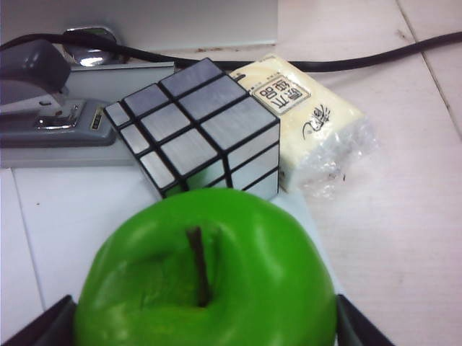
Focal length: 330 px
Along the gripper's pointing direction, the grey stapler at (51, 97) lies ahead of the fingertips by 12 cm.
Right now, the small wrapped tissue packet at (311, 122) is 11 cm from the gripper tips.
Getting the TCP in line with the grey stapler at (51, 97) takes 10 cm left and 2 cm up.
